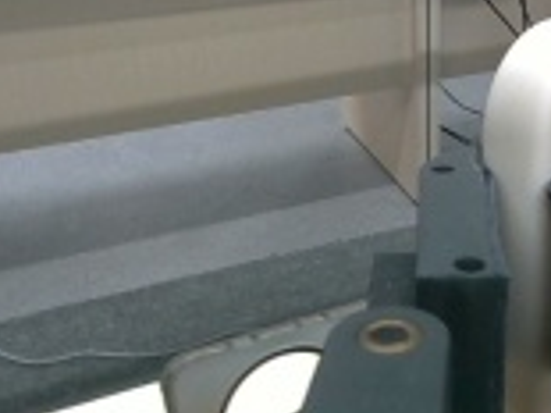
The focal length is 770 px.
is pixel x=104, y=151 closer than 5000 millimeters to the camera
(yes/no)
Yes.

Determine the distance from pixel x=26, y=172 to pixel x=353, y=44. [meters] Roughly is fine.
Approximately 1.11 meters.

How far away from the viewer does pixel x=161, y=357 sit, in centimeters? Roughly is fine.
That's 157 centimeters.

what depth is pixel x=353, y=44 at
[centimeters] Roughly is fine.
Looks like 169 centimeters.

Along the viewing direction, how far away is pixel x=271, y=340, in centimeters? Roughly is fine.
About 26 centimeters from the camera.

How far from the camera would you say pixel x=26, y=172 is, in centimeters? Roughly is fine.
Approximately 236 centimeters.

